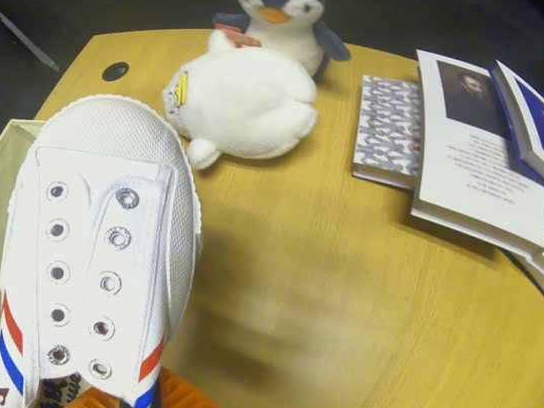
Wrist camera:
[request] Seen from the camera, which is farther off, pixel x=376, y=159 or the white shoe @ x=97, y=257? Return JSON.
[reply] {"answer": "pixel x=376, y=159"}
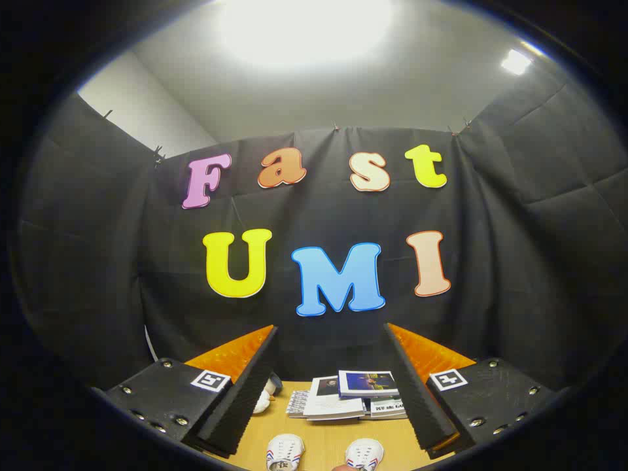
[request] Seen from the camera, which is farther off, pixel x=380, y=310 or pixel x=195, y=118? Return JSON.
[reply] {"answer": "pixel x=195, y=118"}
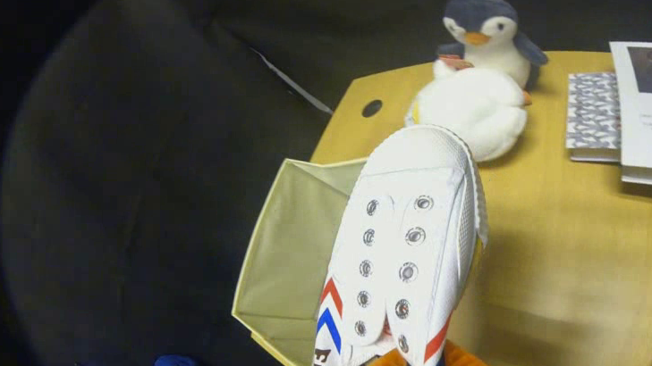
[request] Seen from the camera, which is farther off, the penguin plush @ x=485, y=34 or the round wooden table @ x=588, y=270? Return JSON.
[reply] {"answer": "penguin plush"}
